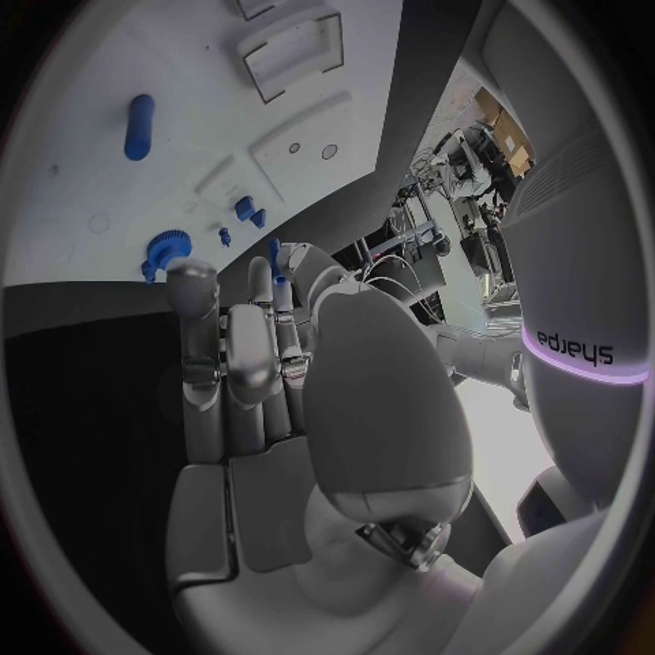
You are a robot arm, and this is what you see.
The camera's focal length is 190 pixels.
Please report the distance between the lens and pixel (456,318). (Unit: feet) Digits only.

9.4

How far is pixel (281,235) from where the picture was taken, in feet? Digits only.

1.2

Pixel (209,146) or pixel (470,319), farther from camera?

pixel (470,319)

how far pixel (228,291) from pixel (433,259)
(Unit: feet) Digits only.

5.1

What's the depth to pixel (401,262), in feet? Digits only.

4.8

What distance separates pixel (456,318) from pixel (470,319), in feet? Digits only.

0.9

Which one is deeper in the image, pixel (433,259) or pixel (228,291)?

pixel (433,259)

